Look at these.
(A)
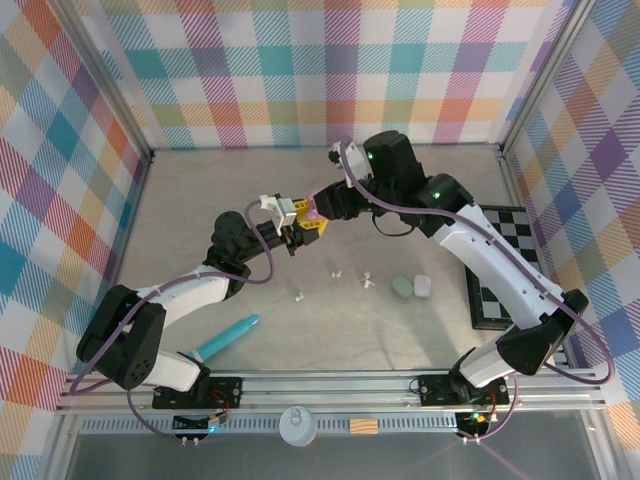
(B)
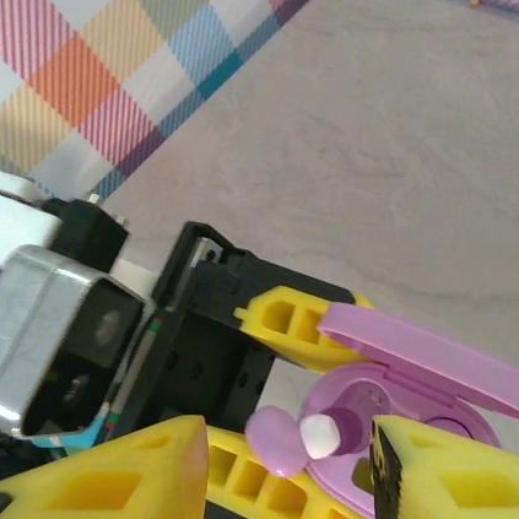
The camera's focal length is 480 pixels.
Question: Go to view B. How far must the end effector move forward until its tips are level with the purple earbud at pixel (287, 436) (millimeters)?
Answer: About 32 mm.

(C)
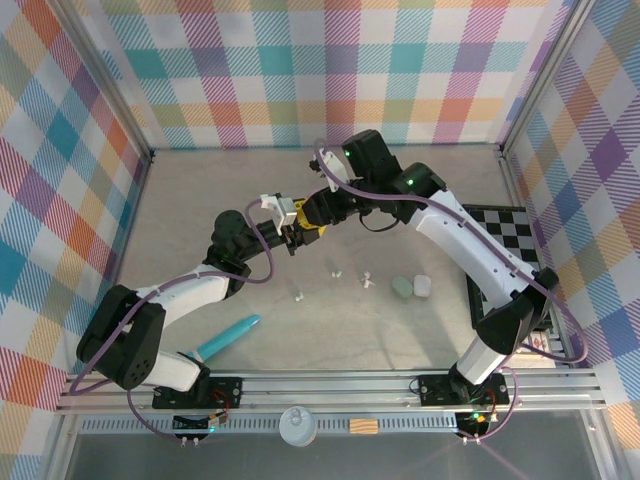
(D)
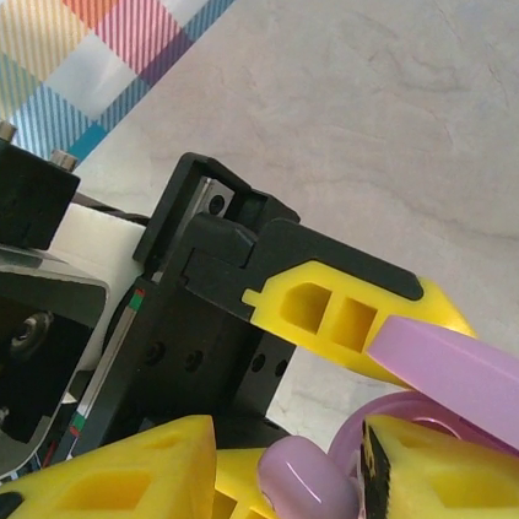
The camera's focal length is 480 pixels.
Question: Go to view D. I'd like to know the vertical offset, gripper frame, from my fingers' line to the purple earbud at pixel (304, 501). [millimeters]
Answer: Down 3 mm.

